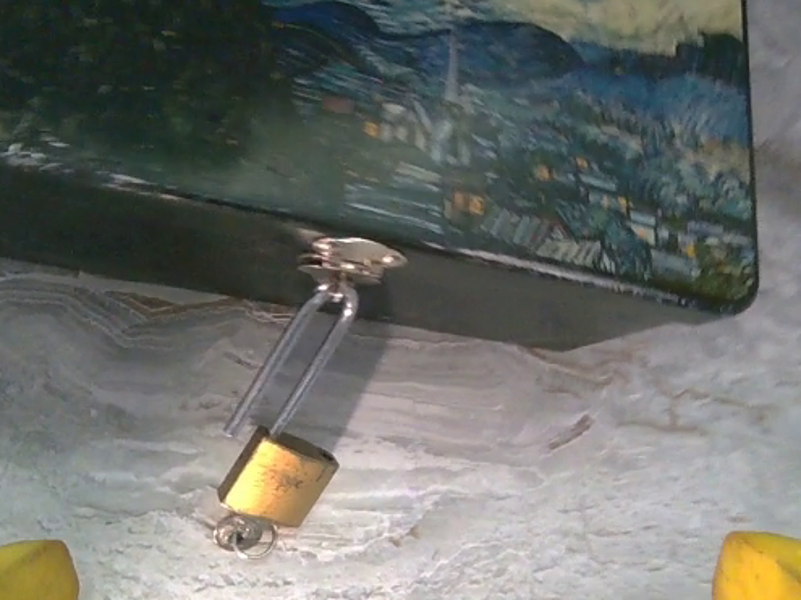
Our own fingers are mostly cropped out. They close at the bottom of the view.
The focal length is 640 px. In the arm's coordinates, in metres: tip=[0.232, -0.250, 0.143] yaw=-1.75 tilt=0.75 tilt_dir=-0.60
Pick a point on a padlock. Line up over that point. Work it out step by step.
Padlock: at (279, 477)
Going straight down, the gripper lands at: (260, 524)
Gap right in the picture ~ 0.005 m
Gap up in the picture ~ 0.014 m
Picture right, in the arm's axes = (cos(yaw), sin(yaw)) = (cos(-1.75), sin(-1.75)) = (-0.178, -0.984)
Picture up, in the arm's axes = (-sin(yaw), cos(yaw)) = (0.984, -0.178)
Move = gap right * picture right + gap up * picture up = 0.005 * (-0.178, -0.984) + 0.014 * (0.984, -0.178) = (0.013, -0.007) m
Target = tip + move = (0.232, -0.250) + (0.013, -0.007) = (0.245, -0.257) m
Length of the move = sqrt(0.013**2 + (-0.007)**2) = 0.015 m
Lined up to begin with (within 0.02 m)? 0.015 < 0.02, so yes
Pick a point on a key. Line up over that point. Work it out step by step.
Key: at (246, 534)
Going straight down, the gripper lands at: (260, 524)
Gap right in the picture ~ -0.001 m
Gap up in the picture ~ -0.004 m
Picture right, in the arm's axes = (cos(yaw), sin(yaw)) = (cos(-1.75), sin(-1.75)) = (-0.178, -0.984)
Picture up, in the arm's axes = (-sin(yaw), cos(yaw)) = (0.984, -0.178)
Move = gap right * picture right + gap up * picture up = -0.001 * (-0.178, -0.984) + (-0.004) * (0.984, -0.178) = (-0.004, 0.002) m
Target = tip + move = (0.232, -0.250) + (-0.004, 0.002) = (0.228, -0.248) m
Length of the move = sqrt((-0.004)**2 + 0.002**2) = 0.004 m
Lined up to begin with (within 0.02 m)? 0.004 < 0.02, so yes
